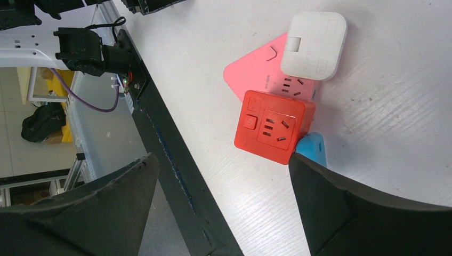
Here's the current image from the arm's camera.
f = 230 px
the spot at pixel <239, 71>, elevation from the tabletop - 4.7 cm
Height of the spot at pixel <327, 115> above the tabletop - 0.0 cm
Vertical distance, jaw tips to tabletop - 16.5 cm
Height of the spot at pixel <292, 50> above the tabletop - 4.9 cm
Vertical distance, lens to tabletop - 27.6 cm
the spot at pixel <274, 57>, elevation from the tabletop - 3.9 cm
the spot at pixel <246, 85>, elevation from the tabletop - 4.4 cm
